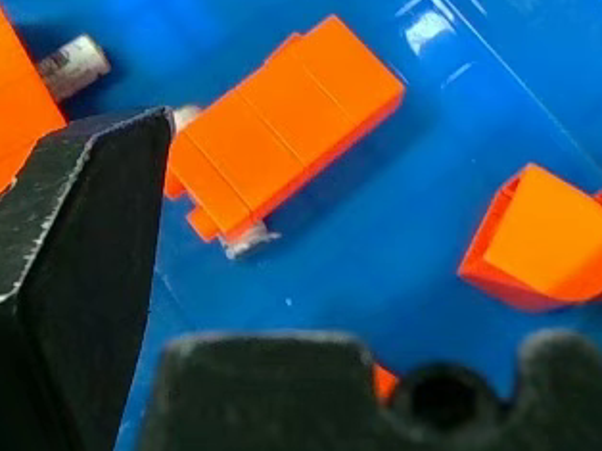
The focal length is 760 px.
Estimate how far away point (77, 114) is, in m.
0.220
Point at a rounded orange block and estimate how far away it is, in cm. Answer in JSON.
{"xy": [549, 238], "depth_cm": 18.5}
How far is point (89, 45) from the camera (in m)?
0.220
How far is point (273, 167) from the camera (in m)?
0.195
